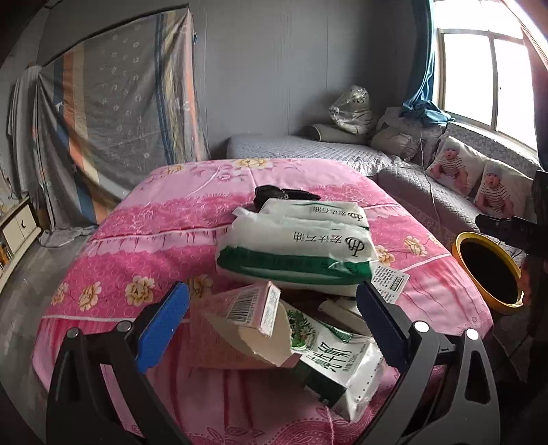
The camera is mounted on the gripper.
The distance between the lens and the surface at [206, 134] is 1.76m.
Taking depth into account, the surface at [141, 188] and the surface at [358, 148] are 1.70m apart.
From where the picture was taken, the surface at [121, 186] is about 1.28m away.
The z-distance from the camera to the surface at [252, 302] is 0.13m.
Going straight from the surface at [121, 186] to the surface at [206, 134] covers 0.90m.
